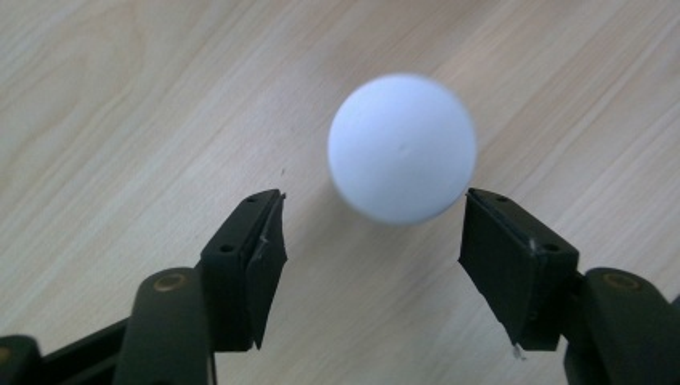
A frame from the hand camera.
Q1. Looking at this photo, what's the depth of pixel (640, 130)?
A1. Measured from the camera, pixel (640, 130) is 15.6 centimetres away.

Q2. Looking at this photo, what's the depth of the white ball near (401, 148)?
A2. Measured from the camera, the white ball near (401, 148) is 9.3 centimetres away.

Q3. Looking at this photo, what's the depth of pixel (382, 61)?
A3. Measured from the camera, pixel (382, 61) is 14.9 centimetres away.

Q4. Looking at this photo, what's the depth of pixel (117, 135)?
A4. Measured from the camera, pixel (117, 135) is 14.3 centimetres away.

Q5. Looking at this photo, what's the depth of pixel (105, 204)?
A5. Measured from the camera, pixel (105, 204) is 14.4 centimetres away.

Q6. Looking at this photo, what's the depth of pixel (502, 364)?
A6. Measured from the camera, pixel (502, 364) is 15.7 centimetres away.

